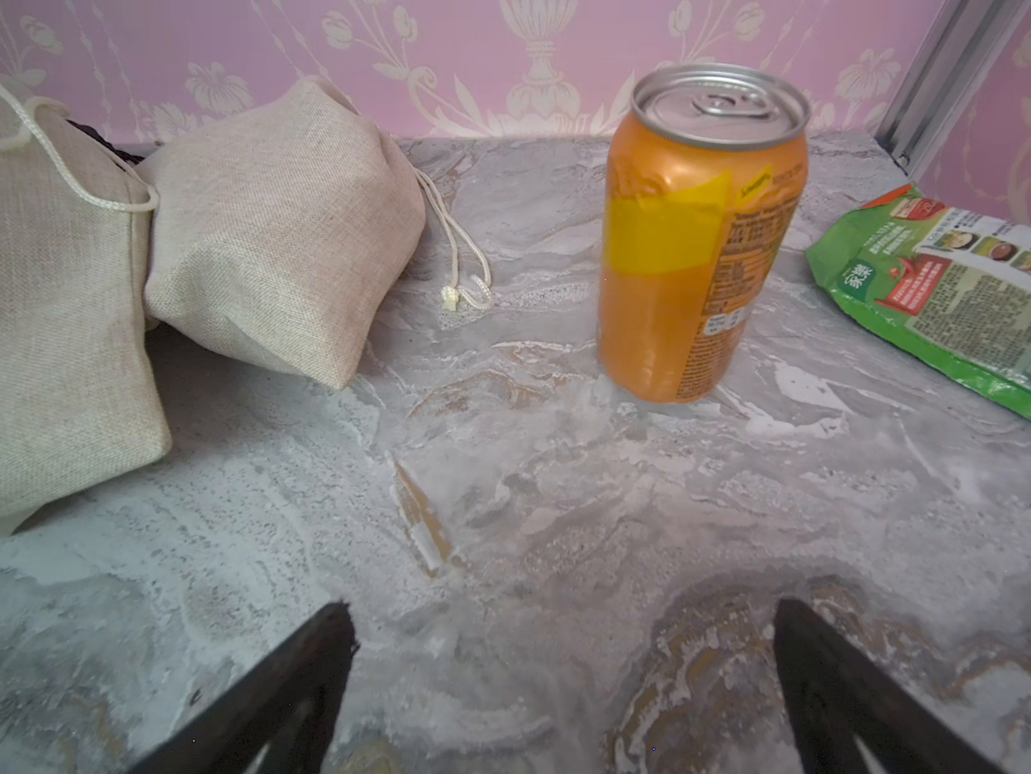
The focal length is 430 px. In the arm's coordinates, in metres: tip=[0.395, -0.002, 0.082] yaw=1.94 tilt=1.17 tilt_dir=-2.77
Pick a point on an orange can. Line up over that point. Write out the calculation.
Orange can: pixel (693, 235)
Where the gripper would land: (561, 679)
Gap right in the picture ≈ 0.041 m
Gap up in the picture ≈ 0.095 m
Picture right, in the arm's axes = (cos(yaw), sin(yaw)) = (cos(1.94), sin(1.94)) = (-0.361, 0.933)
Picture up, in the arm's axes = (-sin(yaw), cos(yaw)) = (-0.933, -0.361)
Move = gap right * picture right + gap up * picture up = 0.041 * (-0.361, 0.933) + 0.095 * (-0.933, -0.361) = (-0.103, 0.004) m
Target = tip + move = (0.395, -0.002) + (-0.103, 0.004) = (0.292, 0.002) m
Distance to move = sqrt((-0.103)^2 + 0.004^2) = 0.103 m
Lined up before the move (within 0.02 m)? 0.103 >= 0.02, so no
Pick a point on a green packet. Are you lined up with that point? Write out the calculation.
Green packet: pixel (995, 301)
Where the gripper would land: (561, 679)
Gap right in the picture ≈ 0.217 m
Gap up in the picture ≈ 0.146 m
Picture right, in the arm's axes = (cos(yaw), sin(yaw)) = (cos(1.94), sin(1.94)) = (-0.361, 0.933)
Picture up, in the arm's axes = (-sin(yaw), cos(yaw)) = (-0.933, -0.361)
Move = gap right * picture right + gap up * picture up = 0.217 * (-0.361, 0.933) + 0.146 * (-0.933, -0.361) = (-0.215, 0.150) m
Target = tip + move = (0.395, -0.002) + (-0.215, 0.150) = (0.180, 0.148) m
Distance to move = sqrt((-0.215)^2 + 0.150^2) = 0.262 m
Lined up (within 0.02 m)? 0.262 >= 0.02, so no
